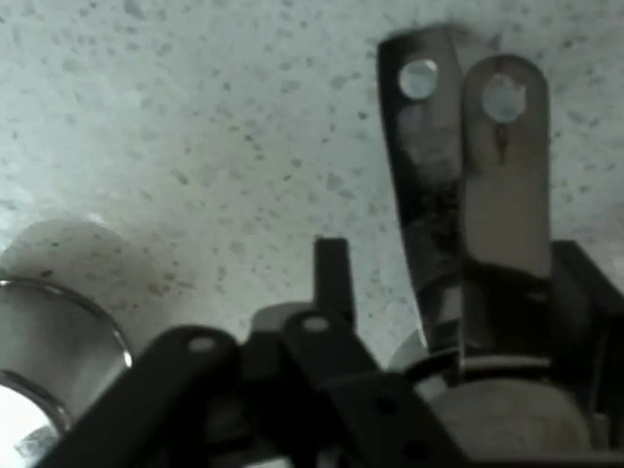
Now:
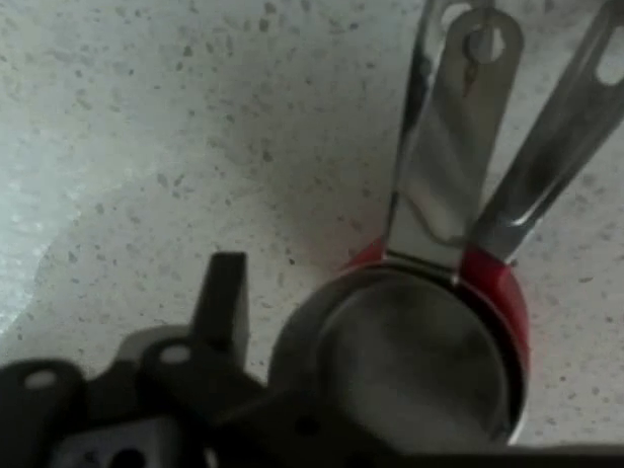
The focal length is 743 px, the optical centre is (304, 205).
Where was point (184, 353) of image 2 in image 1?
on the gripper
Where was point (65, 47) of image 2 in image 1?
hidden
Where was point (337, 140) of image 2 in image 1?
out of view
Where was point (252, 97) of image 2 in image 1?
out of view
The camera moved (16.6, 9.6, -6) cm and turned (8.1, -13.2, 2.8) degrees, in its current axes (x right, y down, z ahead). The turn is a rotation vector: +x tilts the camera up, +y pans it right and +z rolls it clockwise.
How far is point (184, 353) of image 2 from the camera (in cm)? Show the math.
Same point in image 1: it moves with the camera, so can't triangulate
Depth by eye: about 11.6 cm
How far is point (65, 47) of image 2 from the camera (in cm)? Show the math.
Same point in image 1: hidden, so can't triangulate
Depth by eye: about 22.9 cm
